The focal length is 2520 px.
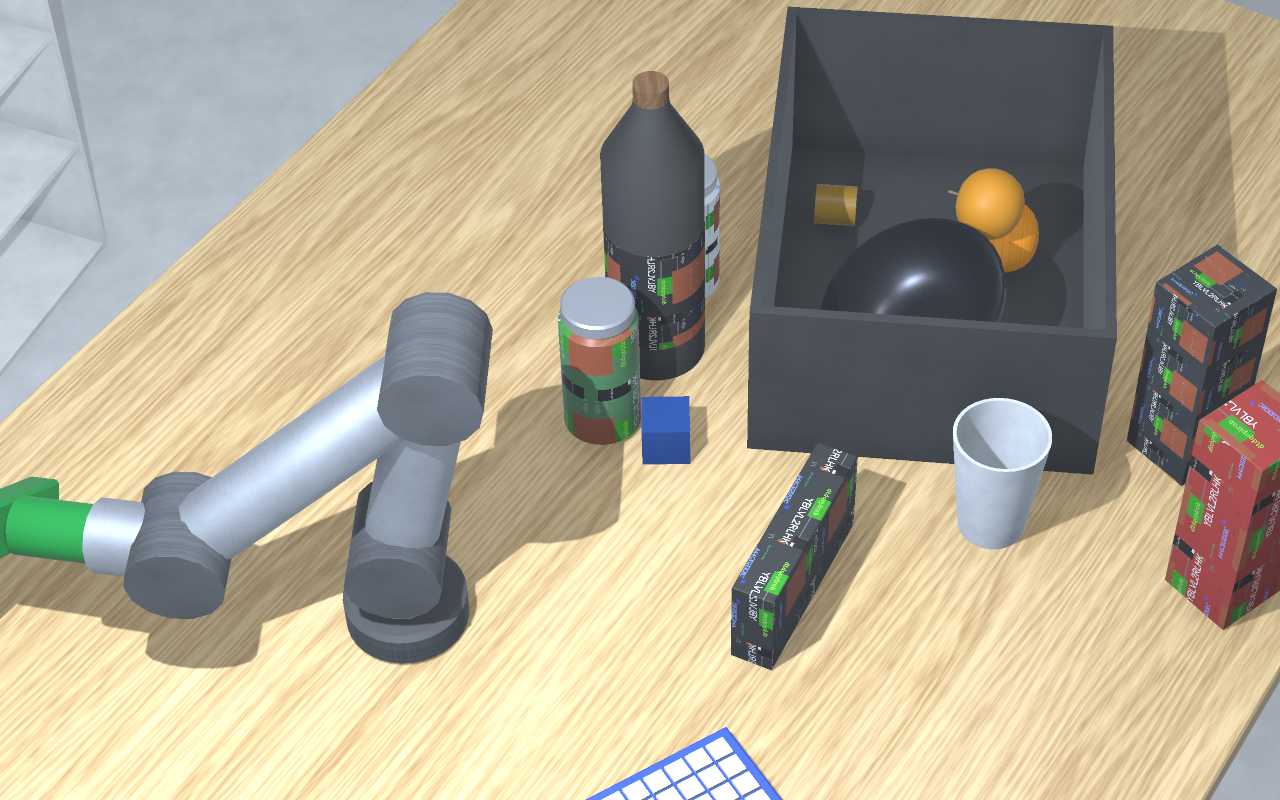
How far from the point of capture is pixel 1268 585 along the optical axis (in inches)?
81.05

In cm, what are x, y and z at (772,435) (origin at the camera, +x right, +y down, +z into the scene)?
(11.5, 3.1, 218.4)

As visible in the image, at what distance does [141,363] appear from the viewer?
228.4 centimetres

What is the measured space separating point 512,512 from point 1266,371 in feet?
2.253

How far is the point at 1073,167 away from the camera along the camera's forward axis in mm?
2431

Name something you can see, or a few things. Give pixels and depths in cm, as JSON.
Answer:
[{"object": "cylinder", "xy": [835, 204], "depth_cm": 235.7}, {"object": "box", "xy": [1231, 510], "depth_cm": 196.6}]

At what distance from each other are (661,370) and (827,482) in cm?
25.3

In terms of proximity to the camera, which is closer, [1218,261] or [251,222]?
[1218,261]

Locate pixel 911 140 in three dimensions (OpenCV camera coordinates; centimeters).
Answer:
(26.3, -25.1, 243.3)

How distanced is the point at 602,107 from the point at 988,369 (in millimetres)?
594

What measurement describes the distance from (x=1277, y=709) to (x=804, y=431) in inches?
33.16

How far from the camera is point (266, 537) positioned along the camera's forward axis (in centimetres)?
214.4

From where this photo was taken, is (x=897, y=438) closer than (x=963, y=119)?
Yes

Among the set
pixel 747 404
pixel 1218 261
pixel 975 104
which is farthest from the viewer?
pixel 975 104

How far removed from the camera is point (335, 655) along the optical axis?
6.752ft

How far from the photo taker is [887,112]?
241.0 cm

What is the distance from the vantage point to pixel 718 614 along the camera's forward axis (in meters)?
2.078

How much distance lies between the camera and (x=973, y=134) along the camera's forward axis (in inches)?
95.20
